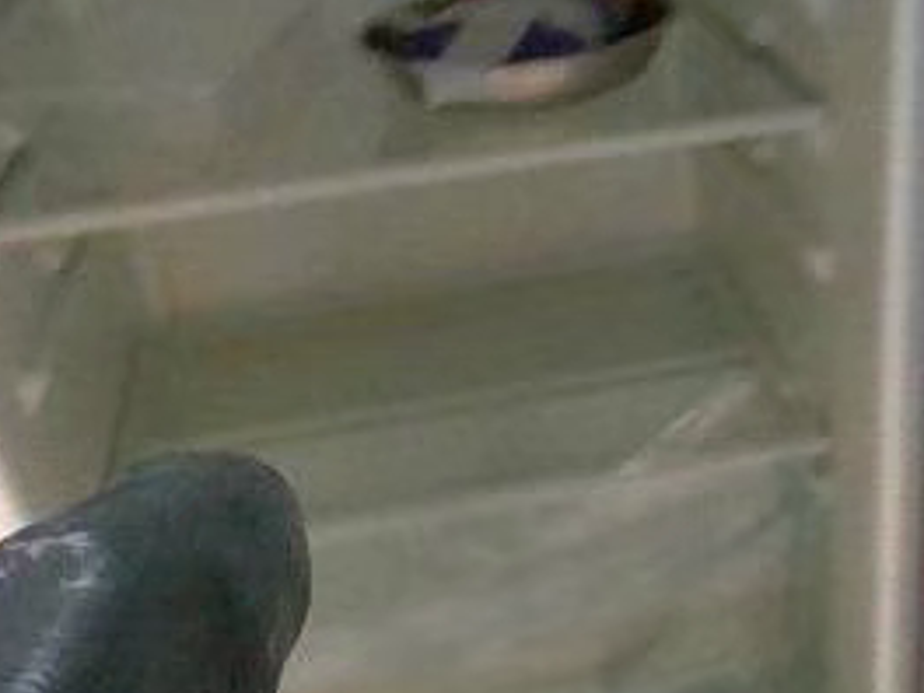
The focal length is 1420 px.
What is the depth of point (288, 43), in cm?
72.1
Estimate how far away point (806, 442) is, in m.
0.767
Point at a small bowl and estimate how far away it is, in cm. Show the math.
Pixel: (519, 29)
Edge pixels: (362, 40), (666, 29)
Size in pixels = sqrt((666 - 362)^2 + (40 - 29)^2) = 304 px
True size ≈ 15.3 cm
Distance = focal length * true size / size in pixels = 1420 * 15.3 / 304 = 71.5 cm
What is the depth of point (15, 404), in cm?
65.1
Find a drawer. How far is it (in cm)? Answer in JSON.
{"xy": [512, 579], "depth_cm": 78.4}
